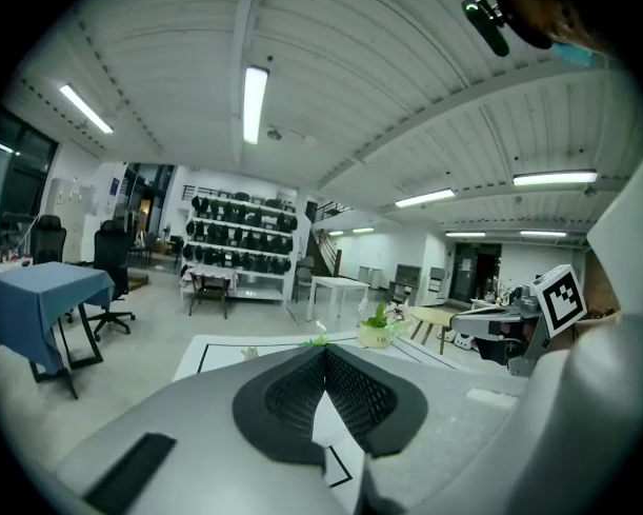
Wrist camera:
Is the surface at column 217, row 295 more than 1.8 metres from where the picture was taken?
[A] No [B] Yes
B
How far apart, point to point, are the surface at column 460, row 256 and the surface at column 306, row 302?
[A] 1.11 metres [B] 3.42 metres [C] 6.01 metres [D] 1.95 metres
C
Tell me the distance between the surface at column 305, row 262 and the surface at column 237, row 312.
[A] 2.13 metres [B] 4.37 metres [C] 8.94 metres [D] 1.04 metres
A
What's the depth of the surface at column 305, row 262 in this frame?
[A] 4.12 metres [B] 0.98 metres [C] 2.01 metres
A
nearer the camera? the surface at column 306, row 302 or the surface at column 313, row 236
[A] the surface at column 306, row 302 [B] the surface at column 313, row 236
A
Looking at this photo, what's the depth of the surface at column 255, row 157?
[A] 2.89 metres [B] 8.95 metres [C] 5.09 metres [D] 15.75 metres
A
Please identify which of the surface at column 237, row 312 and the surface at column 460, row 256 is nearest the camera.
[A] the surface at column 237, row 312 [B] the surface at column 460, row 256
A
